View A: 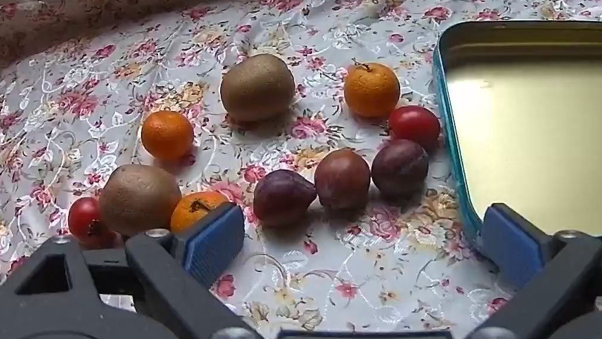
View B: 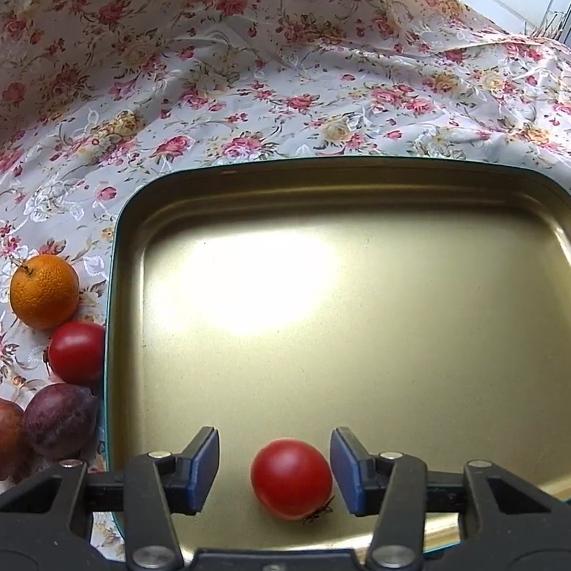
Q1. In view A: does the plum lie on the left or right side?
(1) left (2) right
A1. (2) right

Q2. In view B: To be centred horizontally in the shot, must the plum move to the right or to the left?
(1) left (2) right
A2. (2) right

